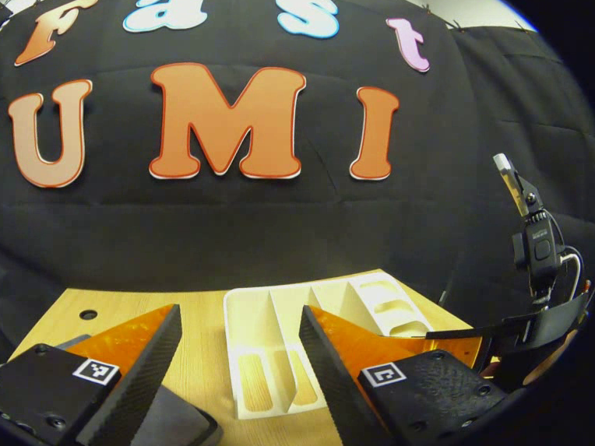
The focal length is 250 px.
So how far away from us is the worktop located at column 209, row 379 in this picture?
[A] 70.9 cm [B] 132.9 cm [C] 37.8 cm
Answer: [C] 37.8 cm
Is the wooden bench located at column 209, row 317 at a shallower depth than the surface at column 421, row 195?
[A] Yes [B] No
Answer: [A] Yes
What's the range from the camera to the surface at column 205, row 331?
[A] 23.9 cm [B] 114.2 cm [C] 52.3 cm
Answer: [C] 52.3 cm
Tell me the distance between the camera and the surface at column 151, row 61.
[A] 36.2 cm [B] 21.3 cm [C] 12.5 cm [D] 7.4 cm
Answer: [A] 36.2 cm
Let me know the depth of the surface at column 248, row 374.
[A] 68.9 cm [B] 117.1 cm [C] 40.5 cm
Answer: [C] 40.5 cm
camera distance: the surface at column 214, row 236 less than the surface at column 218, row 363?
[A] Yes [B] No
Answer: [B] No
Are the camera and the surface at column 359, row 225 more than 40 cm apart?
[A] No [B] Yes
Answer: [B] Yes
